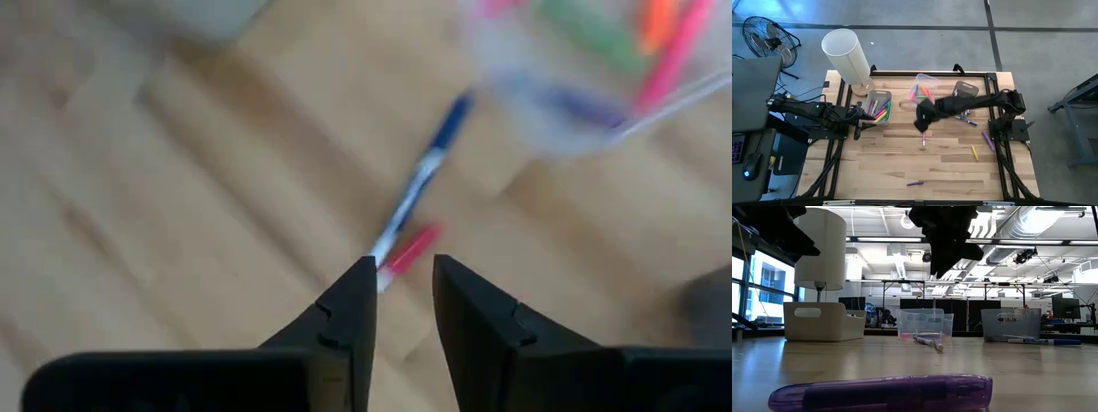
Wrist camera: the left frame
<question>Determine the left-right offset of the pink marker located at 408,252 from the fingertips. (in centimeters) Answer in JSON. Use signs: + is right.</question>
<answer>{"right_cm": 1.4}</answer>
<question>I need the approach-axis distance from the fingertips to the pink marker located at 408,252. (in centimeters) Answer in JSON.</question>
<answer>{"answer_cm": 12.0}</answer>
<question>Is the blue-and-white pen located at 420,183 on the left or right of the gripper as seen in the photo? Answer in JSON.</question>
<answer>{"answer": "right"}</answer>
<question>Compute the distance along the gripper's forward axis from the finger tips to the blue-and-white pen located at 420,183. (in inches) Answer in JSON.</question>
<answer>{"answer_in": 5.4}</answer>
